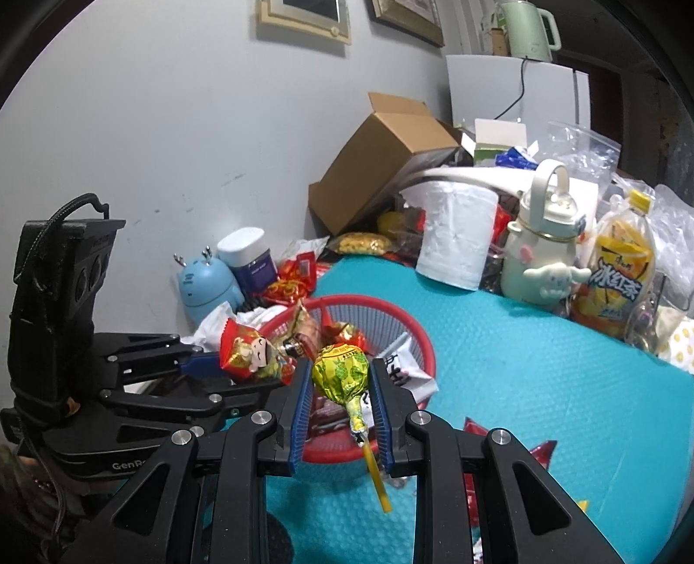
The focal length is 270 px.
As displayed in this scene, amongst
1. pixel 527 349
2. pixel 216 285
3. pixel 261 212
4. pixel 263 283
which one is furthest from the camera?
pixel 261 212

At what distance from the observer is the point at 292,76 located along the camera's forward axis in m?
0.378

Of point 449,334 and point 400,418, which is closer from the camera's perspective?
point 400,418

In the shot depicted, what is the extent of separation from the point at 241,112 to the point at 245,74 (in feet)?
0.235

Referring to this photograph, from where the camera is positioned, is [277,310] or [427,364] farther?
[277,310]

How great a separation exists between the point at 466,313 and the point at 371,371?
9.13 inches

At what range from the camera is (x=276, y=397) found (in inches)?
3.48

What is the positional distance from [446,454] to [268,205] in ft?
1.472

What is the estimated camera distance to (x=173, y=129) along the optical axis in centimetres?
26.6

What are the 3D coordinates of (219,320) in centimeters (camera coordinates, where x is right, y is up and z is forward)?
(-16.2, -4.7, 31.2)

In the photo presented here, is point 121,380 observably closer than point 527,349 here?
Yes

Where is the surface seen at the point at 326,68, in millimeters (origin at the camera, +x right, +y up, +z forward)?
(-39, 441, 424)

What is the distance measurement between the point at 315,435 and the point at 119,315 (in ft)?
1.005

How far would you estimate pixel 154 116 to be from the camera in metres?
0.236

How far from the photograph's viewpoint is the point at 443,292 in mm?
330

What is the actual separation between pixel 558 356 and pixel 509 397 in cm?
8.0

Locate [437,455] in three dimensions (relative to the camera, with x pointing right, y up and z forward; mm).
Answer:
(25, -46, 59)

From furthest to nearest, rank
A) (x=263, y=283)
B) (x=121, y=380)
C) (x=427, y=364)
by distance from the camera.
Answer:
(x=263, y=283), (x=427, y=364), (x=121, y=380)

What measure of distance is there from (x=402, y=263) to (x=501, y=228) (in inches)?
6.59

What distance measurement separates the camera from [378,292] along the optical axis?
0.360 m

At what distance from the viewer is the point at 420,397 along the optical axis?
178 millimetres

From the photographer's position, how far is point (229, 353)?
5.23 inches

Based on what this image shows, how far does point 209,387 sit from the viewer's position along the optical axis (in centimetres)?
12.3
